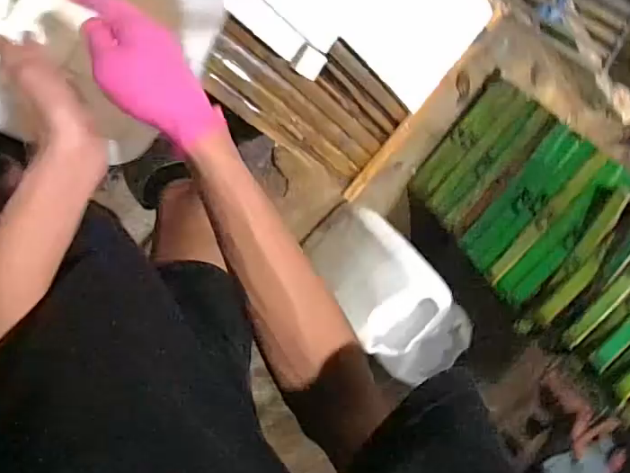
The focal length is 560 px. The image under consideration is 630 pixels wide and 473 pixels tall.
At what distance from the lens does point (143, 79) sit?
1.212 feet

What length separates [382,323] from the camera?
1.468 meters

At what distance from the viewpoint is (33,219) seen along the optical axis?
33.3 centimetres

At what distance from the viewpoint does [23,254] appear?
334mm

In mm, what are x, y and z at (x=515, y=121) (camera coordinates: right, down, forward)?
(607, -322, 1549)

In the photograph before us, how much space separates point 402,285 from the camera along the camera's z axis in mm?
1466

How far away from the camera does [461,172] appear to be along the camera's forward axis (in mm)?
1659

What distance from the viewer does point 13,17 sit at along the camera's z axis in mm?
472

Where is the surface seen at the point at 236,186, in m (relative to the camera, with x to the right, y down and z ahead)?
(-0.053, -0.034, 0.374)

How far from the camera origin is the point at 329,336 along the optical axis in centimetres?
39.2

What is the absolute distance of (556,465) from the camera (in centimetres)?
374.0
